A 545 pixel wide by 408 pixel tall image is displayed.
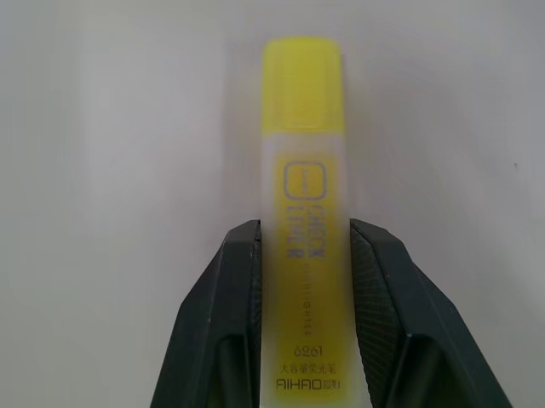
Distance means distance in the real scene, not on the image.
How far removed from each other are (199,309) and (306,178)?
0.04m

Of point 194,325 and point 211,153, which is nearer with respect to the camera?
point 194,325

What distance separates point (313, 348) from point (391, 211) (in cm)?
4.6

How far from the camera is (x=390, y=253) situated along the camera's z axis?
0.236 feet

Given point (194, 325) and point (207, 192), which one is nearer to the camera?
point (194, 325)

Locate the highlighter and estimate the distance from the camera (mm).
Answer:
(304, 212), 87 mm

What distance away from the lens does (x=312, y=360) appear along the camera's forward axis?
81 millimetres

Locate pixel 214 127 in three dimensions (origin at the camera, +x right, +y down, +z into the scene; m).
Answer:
(-0.018, -0.025, 0.111)

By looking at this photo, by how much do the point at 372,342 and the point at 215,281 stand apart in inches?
1.38

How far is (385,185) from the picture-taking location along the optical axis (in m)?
0.10

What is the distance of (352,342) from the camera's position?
81mm

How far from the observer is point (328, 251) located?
85mm

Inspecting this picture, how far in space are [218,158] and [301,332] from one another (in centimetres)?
5.9

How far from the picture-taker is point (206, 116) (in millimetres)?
112

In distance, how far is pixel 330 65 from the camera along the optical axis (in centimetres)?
9.7

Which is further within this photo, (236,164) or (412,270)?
(236,164)

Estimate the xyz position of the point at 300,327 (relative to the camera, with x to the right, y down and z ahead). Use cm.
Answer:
(0.8, 3.0, 8.2)

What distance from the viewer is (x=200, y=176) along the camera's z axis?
0.351 feet
